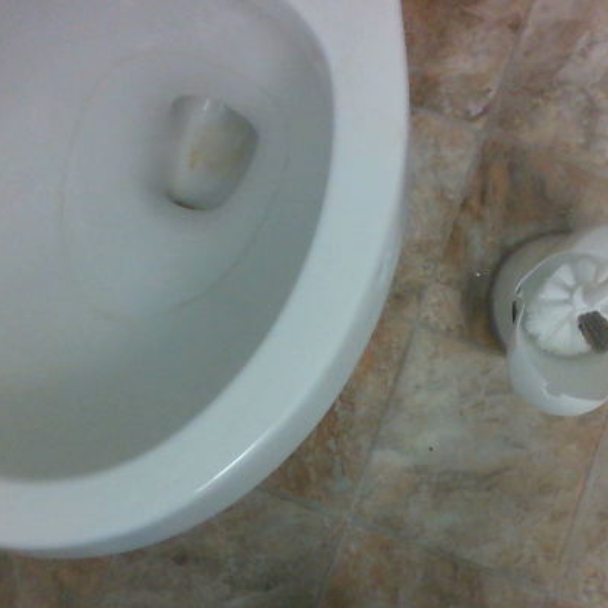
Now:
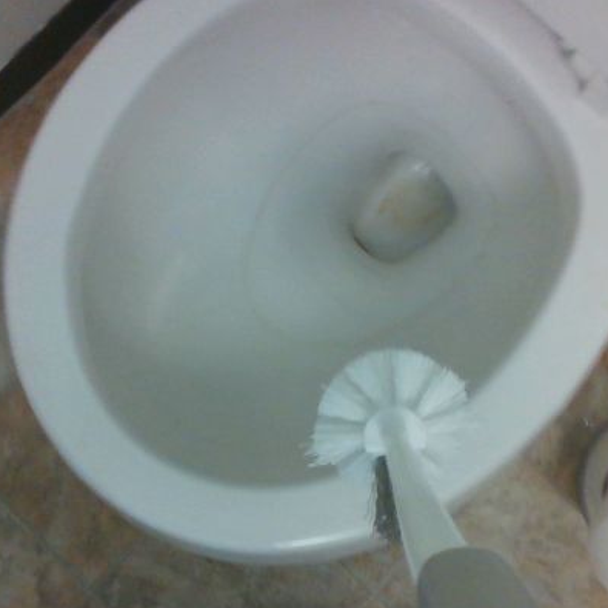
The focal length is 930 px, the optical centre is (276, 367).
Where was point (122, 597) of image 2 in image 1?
out of view
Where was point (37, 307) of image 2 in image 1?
out of view
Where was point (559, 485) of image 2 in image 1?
[477, 342]
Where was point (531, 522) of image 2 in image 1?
[466, 388]
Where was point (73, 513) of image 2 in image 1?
[32, 580]
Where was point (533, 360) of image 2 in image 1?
[338, 224]
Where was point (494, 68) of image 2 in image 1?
out of view
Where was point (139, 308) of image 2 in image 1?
out of view
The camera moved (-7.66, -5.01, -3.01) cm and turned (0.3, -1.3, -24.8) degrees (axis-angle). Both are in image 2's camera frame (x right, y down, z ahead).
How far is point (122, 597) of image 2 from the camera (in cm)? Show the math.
Match in image 1: out of view, so can't triangulate
Estimated depth ≈ 92.7 cm
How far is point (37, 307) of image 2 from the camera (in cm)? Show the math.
Match in image 1: out of view, so can't triangulate
Estimated depth ≈ 57.1 cm
